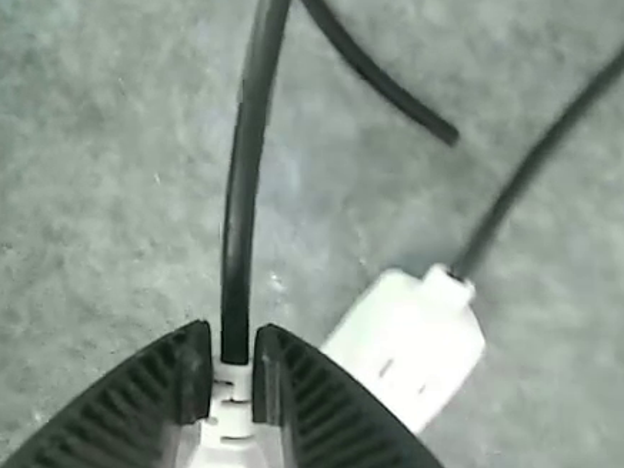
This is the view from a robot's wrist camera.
more distant: the spot at (299, 351) or the white outlet socket at pixel (401, 340): The white outlet socket at pixel (401, 340).
the spot at (284, 210) camera range: 16.3 cm.
sensor-to-spot at (553, 400) distance: 19.3 cm.
distance from camera to the spot at (503, 19): 14.5 cm.
the spot at (357, 119) depth estimate: 15.3 cm.
measured distance the white outlet socket at pixel (401, 340) to the spot at (503, 19): 7.7 cm.
dist the spot at (553, 400) to the spot at (511, 54): 10.3 cm.
the spot at (501, 12) z distance from camera: 14.5 cm.
